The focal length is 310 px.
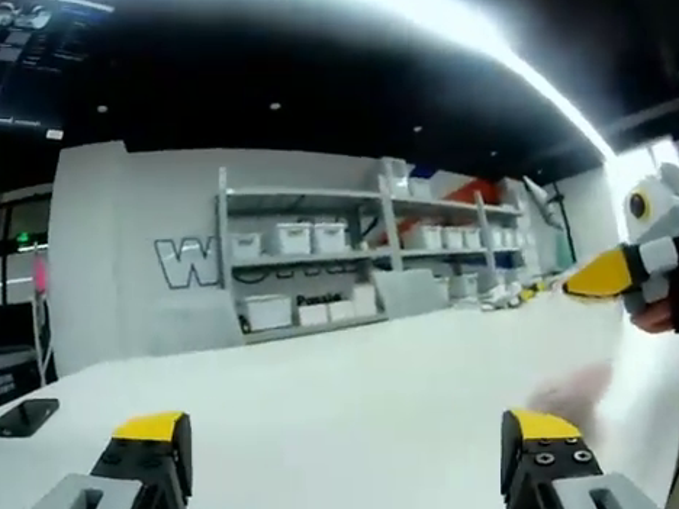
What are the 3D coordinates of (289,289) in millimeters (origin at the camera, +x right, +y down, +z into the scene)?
(-484, 332, 2936)

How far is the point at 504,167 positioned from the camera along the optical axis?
4183mm

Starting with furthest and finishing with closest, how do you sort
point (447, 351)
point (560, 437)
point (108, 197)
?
point (108, 197) > point (447, 351) > point (560, 437)

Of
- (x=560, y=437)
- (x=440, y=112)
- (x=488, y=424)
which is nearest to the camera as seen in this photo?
(x=560, y=437)

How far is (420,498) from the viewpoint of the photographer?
0.13 meters

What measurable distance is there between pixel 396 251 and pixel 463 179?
8.349ft

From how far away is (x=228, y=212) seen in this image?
8.635 feet

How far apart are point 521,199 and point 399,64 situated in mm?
2794

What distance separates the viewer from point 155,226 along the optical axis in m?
2.48

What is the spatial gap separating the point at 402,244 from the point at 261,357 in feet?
8.65

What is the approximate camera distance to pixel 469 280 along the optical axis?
3.19 meters

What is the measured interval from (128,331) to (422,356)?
2.57 meters

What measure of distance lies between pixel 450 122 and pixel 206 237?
9.229ft

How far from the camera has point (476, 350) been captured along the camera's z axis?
1.652 ft

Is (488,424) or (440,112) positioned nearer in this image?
(488,424)

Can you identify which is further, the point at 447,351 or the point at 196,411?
the point at 447,351

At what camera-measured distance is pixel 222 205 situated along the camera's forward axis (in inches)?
86.54

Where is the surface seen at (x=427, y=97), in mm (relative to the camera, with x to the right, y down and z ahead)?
(838, -1539, 2637)

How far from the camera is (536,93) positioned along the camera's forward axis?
2.46 m

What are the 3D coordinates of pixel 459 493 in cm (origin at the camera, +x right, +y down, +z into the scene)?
(7.0, 13.7, 12.8)

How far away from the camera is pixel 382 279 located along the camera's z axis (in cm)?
155.6

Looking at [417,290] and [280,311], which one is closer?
[417,290]

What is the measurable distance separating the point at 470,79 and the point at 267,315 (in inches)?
110.94
